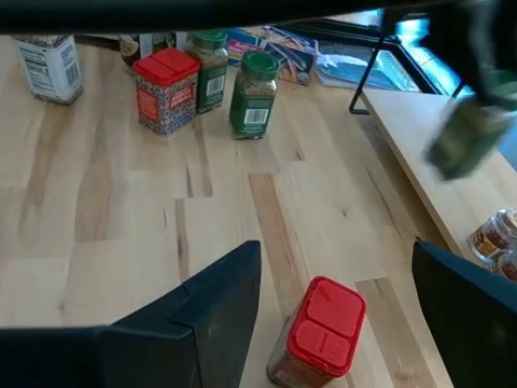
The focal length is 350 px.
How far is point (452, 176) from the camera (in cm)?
34.7
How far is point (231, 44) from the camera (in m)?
0.545
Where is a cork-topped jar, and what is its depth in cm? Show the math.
Position in the image: (504, 232)
Endpoints: (490, 219), (510, 248)
Span in the image = √((510 - 490)² + (248 - 219)²) = 35 px
Real span ≈ 3.6 cm
Depth = focal length · real span / span in the image = 350 · 3.6 / 35 = 36.0 cm
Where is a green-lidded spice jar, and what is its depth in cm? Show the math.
Position in the image: (254, 80)
Endpoints: (247, 138), (261, 51)
Span in the image = √((261 - 247)² + (138 - 51)²) = 88 px
Real span ≈ 10.9 cm
Depth = focal length · real span / span in the image = 350 · 10.9 / 88 = 43.4 cm
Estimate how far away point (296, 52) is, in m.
0.553
